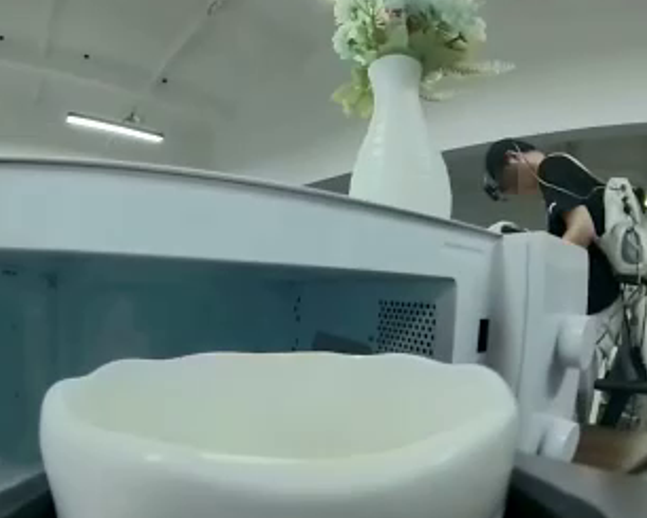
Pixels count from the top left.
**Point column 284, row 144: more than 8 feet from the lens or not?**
yes

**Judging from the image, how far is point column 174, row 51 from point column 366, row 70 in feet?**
13.6

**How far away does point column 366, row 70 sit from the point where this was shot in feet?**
1.2

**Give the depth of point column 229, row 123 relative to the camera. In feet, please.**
15.6

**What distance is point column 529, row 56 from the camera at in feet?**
7.1

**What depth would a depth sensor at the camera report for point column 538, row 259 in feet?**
0.6

